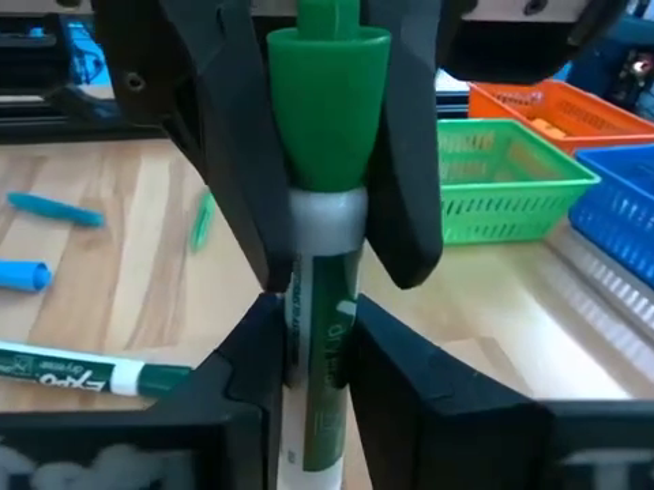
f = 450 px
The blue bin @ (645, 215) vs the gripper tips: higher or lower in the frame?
higher
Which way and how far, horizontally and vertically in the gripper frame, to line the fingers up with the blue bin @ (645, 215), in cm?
22.7 cm right, 2.9 cm down
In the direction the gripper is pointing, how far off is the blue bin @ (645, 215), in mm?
~177 mm
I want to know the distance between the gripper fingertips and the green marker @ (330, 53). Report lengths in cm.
~6.5 cm
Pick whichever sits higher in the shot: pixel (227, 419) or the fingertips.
the fingertips
